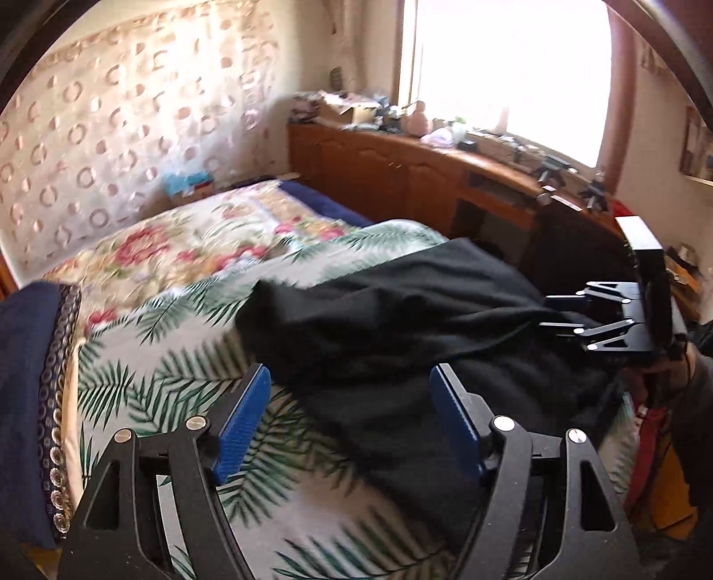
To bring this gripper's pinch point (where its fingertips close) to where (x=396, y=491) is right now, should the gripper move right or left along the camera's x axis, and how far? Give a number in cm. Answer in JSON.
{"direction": "right", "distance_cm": 2.9}

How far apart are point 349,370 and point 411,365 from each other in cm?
4.7

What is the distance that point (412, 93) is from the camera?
1418 mm

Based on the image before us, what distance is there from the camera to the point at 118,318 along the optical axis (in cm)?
54.6

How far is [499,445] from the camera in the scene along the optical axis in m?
0.06

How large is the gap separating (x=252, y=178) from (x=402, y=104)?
119.2 cm

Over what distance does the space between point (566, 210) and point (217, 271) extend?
92.6 centimetres

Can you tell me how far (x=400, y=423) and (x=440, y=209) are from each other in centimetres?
123.7

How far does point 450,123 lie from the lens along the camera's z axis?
1.21m

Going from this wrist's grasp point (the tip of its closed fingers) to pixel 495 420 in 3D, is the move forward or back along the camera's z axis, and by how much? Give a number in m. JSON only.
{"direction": "back", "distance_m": 0.061}

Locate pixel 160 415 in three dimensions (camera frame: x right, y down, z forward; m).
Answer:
(-0.154, 0.094, 0.169)

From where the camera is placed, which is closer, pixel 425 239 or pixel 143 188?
pixel 425 239

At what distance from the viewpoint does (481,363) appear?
0.20m

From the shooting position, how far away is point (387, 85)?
143.3 centimetres

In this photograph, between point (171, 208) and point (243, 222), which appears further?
point (171, 208)

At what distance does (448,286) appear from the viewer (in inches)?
11.21

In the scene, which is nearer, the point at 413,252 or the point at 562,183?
the point at 413,252

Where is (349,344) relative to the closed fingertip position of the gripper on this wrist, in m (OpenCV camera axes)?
(0.000, -0.001, 0.074)

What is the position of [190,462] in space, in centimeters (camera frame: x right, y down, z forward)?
(-4.2, 4.3, 5.3)

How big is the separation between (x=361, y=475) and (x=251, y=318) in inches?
6.02

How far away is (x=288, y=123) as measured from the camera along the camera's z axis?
5.706ft

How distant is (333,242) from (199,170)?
1.72 metres

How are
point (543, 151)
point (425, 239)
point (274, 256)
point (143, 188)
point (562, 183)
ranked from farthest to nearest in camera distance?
point (143, 188)
point (543, 151)
point (562, 183)
point (274, 256)
point (425, 239)

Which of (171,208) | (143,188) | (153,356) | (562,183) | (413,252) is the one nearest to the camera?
(153,356)

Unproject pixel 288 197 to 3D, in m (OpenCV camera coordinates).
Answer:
(-0.272, -0.456, 1.151)

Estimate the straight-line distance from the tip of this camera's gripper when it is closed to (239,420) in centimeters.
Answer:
6.3

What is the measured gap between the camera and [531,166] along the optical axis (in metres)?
1.03
